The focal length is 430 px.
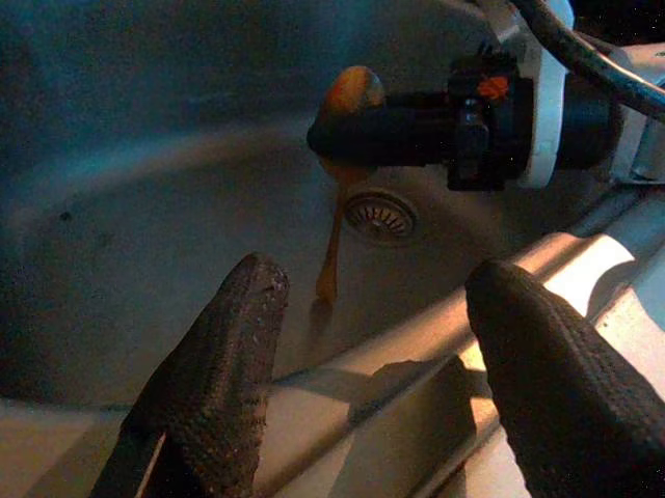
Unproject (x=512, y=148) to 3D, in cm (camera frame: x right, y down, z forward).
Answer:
(7.2, -4.1, 17.1)

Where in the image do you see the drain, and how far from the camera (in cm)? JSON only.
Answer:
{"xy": [381, 215], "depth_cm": 44.3}

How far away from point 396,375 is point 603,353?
0.049 m

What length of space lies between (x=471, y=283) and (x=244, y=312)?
0.055 m

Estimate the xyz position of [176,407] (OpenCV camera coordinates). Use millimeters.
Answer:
(-23, 23, 60)

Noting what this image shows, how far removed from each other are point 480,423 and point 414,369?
1.9 cm

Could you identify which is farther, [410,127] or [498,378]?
[410,127]

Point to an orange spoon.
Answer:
(328, 277)

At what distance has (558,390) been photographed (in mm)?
67

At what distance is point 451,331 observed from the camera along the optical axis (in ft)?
0.386

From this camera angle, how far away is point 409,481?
88 mm

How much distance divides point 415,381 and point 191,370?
0.057 m

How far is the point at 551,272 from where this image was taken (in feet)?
0.468

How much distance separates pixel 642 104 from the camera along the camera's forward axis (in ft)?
0.442

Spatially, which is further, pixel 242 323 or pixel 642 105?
pixel 642 105

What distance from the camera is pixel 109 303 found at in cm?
30.7

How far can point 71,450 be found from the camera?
0.266 feet

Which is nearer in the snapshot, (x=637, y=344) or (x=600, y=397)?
(x=600, y=397)

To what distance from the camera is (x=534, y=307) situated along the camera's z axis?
7.8 cm
